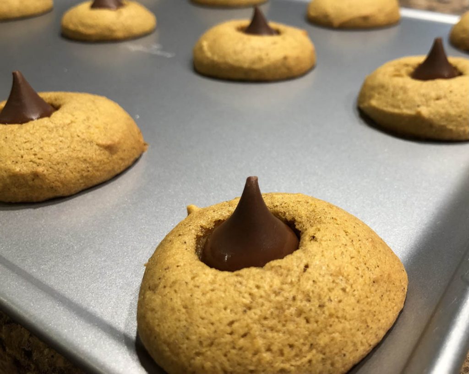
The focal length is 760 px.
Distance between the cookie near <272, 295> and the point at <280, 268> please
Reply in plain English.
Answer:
I'd say 7 mm.
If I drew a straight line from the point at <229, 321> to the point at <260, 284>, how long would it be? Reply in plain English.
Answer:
Best guess: 10 mm.
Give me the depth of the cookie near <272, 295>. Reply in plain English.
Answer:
Estimated at 162 mm.
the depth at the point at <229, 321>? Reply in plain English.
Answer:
That's 161 mm.
